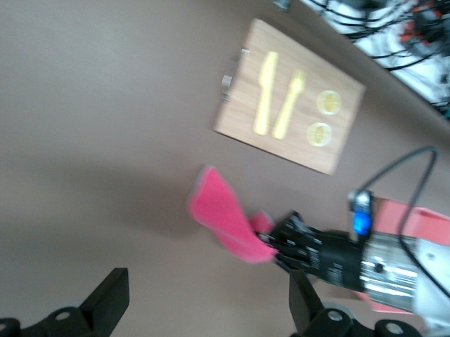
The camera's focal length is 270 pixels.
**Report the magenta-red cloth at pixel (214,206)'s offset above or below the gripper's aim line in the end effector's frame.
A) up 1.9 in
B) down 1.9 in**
B

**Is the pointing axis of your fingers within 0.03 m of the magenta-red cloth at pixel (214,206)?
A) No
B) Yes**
A

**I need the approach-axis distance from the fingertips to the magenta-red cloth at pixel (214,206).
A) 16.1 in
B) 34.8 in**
A

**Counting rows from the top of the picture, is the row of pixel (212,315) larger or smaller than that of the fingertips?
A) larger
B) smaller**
A

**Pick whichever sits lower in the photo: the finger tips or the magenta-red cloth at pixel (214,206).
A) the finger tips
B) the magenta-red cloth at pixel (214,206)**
A

